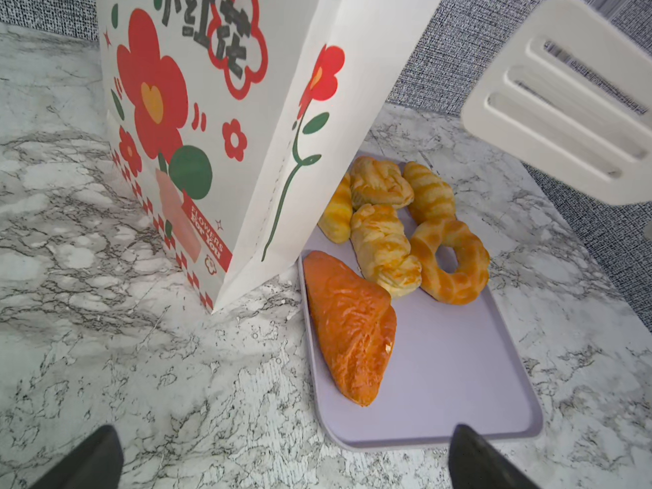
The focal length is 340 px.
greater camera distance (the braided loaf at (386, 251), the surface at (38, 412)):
braided loaf at (386, 251)
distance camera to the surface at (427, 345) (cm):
39
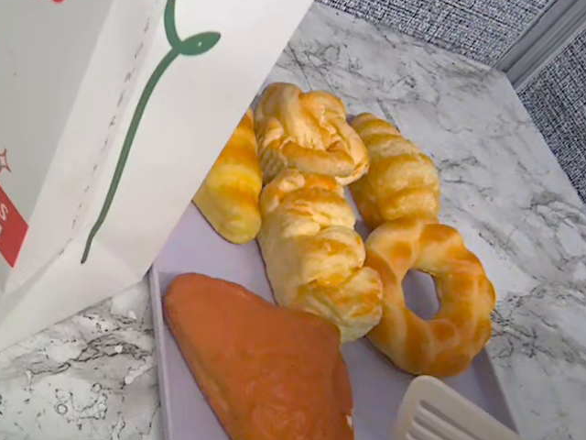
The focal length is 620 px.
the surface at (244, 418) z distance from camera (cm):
30
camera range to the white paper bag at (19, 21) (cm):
17
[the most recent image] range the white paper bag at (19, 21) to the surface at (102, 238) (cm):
11
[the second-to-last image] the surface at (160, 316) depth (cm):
28
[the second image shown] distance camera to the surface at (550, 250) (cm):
68
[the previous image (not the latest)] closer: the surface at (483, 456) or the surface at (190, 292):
surface at (483, 456)
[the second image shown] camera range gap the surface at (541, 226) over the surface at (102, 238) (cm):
43
